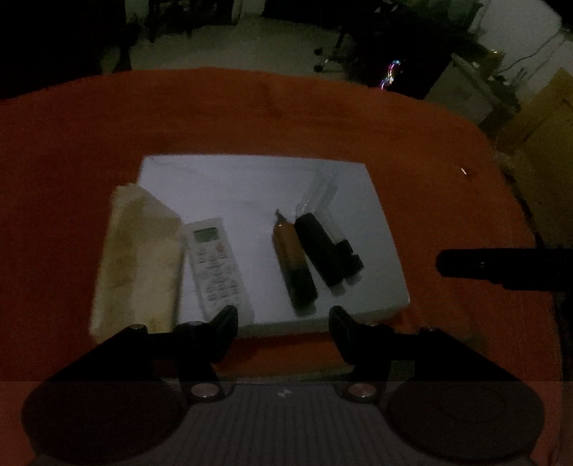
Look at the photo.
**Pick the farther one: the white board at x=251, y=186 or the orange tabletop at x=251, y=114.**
orange tabletop

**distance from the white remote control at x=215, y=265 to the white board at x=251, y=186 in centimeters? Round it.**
13

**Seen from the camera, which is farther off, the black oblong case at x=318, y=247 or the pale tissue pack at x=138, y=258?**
black oblong case

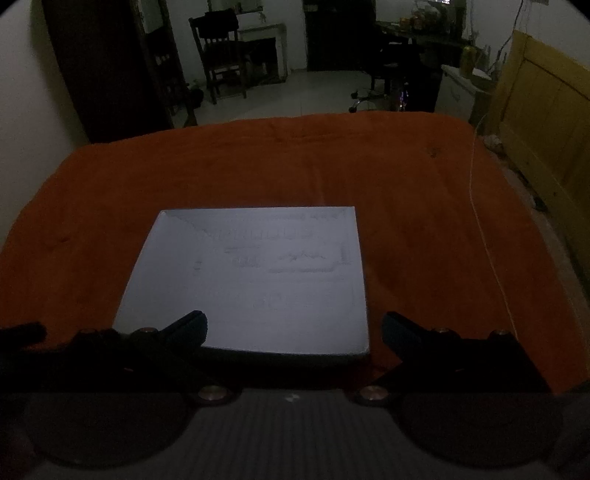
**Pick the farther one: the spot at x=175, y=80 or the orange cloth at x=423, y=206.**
spot at x=175, y=80

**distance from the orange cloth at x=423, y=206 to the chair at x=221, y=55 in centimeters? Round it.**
250

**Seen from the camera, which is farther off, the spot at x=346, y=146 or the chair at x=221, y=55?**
chair at x=221, y=55

